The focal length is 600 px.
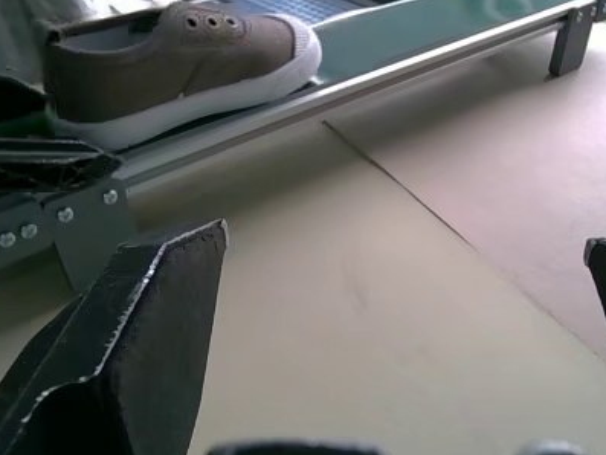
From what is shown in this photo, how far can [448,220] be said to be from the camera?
401mm

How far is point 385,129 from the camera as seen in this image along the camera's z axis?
0.492 meters

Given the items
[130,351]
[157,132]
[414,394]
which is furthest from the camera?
[157,132]

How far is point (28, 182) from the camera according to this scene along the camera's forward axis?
0.293 meters

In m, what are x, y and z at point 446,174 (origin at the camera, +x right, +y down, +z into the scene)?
(0.108, -0.039, 0.444)

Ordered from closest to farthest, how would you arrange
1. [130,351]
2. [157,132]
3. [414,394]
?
1. [130,351]
2. [414,394]
3. [157,132]

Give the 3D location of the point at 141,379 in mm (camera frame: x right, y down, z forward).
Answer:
(-17, 16, 67)

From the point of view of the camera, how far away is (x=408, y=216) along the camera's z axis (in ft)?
1.338

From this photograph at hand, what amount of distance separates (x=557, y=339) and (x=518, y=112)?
0.263m

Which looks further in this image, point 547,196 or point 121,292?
point 547,196

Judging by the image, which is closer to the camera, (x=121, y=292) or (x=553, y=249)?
(x=121, y=292)

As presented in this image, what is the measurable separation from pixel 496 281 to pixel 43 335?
0.320 meters

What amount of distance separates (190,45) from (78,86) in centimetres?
6.3

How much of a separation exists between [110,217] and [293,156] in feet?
0.553

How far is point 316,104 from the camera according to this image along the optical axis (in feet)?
1.311

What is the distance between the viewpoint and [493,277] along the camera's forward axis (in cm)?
35.7

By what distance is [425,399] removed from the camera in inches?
11.39

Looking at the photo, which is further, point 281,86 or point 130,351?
point 281,86

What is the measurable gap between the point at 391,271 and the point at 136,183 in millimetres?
155

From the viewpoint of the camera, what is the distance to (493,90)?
547mm

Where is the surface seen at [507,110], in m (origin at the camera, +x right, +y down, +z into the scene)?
(0.181, -0.103, 0.518)

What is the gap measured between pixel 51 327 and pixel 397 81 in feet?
1.324

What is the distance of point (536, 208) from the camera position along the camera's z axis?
409mm
